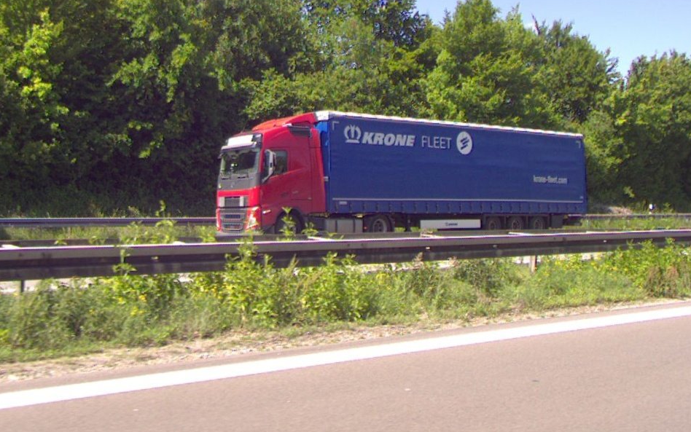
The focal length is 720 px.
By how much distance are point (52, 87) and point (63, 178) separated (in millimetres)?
3790

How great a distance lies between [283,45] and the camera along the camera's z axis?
136ft

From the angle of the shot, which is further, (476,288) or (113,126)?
(113,126)

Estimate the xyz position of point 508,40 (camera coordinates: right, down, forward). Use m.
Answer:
(9.47, -10.11, 44.91)

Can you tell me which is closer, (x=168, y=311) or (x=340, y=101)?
(x=168, y=311)

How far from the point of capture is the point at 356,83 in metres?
40.2

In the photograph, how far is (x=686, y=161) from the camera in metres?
59.8

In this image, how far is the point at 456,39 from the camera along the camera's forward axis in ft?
152

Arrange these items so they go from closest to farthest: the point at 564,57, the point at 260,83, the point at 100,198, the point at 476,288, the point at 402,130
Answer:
1. the point at 476,288
2. the point at 402,130
3. the point at 100,198
4. the point at 260,83
5. the point at 564,57

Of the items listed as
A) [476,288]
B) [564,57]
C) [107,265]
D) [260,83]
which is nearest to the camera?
[107,265]

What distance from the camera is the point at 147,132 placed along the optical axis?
31911 millimetres

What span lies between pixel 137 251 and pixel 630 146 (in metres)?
51.7

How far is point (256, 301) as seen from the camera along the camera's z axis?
7468mm

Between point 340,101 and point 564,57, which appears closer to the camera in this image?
point 340,101

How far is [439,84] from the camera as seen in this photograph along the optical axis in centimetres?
4256

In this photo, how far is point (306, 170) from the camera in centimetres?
2252

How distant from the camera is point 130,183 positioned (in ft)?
102

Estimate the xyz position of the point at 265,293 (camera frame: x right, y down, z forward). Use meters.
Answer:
(-0.84, 0.78, 7.48)

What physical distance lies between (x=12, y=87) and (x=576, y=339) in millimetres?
25211

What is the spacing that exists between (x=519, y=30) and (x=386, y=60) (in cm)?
906

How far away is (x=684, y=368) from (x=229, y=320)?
3902 mm

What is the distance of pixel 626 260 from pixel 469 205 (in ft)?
49.7

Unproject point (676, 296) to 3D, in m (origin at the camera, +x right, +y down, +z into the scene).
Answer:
(4.35, 1.02, 10.71)
